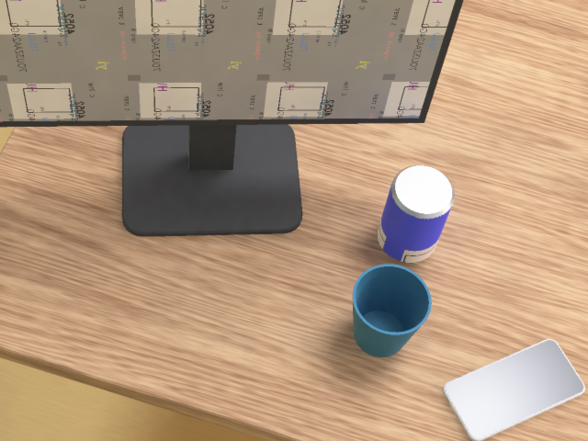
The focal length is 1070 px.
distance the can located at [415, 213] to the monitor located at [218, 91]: 0.26 m
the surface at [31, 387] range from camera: 2.07 m
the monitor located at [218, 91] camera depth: 1.19 m
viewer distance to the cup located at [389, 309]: 1.25 m
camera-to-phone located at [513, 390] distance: 1.22 m
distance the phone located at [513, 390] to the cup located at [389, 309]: 0.17 m
